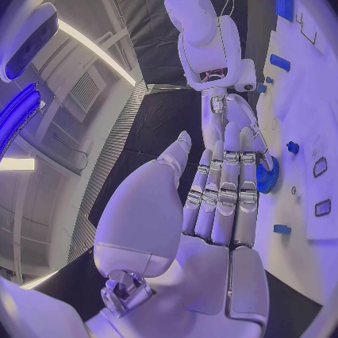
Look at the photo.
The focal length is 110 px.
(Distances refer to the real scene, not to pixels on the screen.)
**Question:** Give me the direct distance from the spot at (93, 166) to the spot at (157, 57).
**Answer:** 57.8 in

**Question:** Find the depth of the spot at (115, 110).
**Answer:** 67.5 in

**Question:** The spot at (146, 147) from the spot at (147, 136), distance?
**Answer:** 4.4 in

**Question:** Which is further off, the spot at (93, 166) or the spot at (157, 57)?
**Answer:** the spot at (93, 166)

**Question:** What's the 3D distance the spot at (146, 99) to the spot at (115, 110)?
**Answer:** 30.3 in

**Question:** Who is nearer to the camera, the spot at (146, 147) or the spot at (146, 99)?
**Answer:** the spot at (146, 147)

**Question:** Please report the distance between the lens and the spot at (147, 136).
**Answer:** 43.2 in

